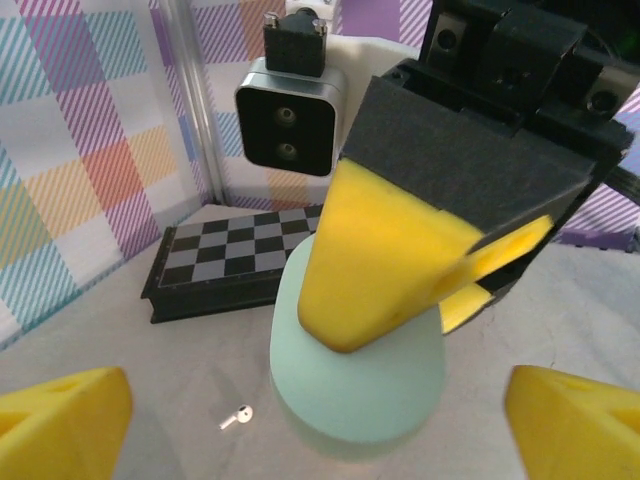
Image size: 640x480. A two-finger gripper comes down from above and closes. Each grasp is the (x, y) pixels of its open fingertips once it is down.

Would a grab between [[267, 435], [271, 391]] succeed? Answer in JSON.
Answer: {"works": false, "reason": "misses"}

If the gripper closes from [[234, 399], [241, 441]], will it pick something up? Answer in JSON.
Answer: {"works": true}

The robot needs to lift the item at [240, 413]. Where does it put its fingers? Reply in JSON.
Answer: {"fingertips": [[239, 404], [239, 433]]}

